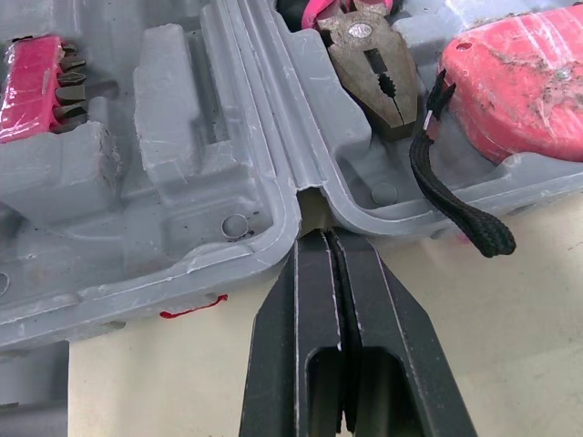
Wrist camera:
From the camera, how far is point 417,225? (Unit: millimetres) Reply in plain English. In camera coordinates, point 417,225 has a depth of 86 millimeters.
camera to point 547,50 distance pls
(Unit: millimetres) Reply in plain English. Point 547,50 appears at a camera distance of 107 millimeters.
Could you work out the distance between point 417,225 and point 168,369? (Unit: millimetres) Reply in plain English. The distance of point 417,225 from point 168,369 is about 81 millimeters.
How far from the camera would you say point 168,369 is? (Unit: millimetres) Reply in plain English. Point 168,369 appears at a camera distance of 103 millimeters.
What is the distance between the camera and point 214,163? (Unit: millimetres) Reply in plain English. Measured from the camera, point 214,163 is 112 millimeters away.
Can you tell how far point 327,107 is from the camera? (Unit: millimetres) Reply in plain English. Seen from the camera, point 327,107 lies at a depth of 111 millimeters.
